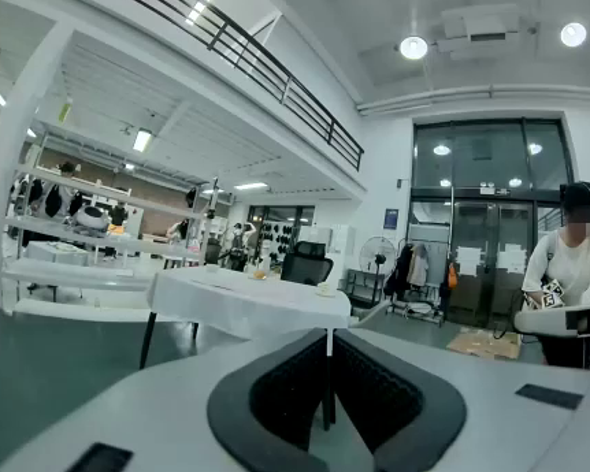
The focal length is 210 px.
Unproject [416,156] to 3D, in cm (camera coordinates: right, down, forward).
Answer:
(294.0, -195.7, 425.8)

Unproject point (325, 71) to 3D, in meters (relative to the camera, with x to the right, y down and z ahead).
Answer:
(0.552, -3.654, 3.766)

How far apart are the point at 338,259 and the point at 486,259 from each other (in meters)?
3.154

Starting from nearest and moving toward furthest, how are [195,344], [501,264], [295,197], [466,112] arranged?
[195,344]
[501,264]
[466,112]
[295,197]

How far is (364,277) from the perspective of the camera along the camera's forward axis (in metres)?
4.282

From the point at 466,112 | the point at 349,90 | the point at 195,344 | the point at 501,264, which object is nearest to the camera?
the point at 195,344

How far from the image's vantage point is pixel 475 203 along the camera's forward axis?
3.257 meters

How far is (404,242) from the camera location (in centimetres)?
401.4

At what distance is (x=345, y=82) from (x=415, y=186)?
3.051 metres

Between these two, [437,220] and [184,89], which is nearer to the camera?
[184,89]

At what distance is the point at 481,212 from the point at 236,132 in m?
4.945

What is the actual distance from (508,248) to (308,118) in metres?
4.655

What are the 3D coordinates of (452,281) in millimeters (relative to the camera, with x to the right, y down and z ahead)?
(2850, 880, 3078)

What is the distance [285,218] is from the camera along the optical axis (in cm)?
615.8

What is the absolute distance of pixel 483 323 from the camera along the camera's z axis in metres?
2.821

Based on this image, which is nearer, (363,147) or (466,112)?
(466,112)

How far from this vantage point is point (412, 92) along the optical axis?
384.7 cm

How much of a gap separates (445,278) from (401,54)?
16.557 feet

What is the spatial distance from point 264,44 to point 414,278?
5009 mm

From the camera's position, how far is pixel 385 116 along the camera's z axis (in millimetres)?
4652

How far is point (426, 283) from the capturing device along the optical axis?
3690 millimetres

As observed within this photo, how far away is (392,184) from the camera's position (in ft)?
14.254
